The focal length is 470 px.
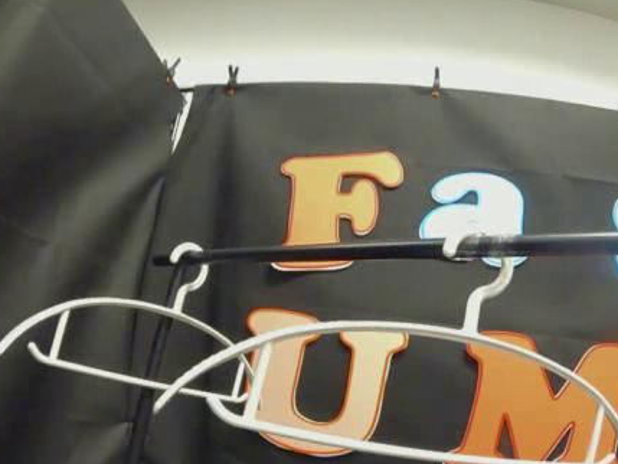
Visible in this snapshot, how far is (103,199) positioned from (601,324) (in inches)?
42.73

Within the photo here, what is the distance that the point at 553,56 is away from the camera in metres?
1.83

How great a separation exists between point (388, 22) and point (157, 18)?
1310 mm

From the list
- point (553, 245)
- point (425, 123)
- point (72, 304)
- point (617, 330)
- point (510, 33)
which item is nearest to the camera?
point (553, 245)

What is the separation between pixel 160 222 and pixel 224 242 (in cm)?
19.6

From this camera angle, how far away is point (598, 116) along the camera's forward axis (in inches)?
39.36

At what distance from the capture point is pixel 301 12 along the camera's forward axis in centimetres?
219.9

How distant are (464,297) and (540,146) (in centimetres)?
47.7

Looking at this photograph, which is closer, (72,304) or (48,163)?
(72,304)

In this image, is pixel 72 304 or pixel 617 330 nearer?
pixel 72 304

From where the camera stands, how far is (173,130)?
1.27 m

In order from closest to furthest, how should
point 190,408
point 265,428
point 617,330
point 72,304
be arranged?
point 265,428
point 72,304
point 617,330
point 190,408

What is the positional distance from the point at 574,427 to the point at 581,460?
7.5 centimetres

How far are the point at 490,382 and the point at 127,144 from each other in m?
0.99

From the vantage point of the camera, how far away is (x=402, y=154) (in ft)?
3.42

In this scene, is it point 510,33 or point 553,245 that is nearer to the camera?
point 553,245

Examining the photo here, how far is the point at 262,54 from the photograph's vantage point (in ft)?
7.00

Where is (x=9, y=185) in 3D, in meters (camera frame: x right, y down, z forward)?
(-0.517, -0.106, 0.677)

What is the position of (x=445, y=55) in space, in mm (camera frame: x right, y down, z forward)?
(644, -965, 1982)

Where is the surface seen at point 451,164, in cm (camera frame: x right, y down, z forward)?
(32.2, -17.7, 100.2)

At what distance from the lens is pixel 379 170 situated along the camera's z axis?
1.03 m

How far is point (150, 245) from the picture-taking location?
42.49 inches

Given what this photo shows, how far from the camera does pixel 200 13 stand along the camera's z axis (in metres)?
2.30
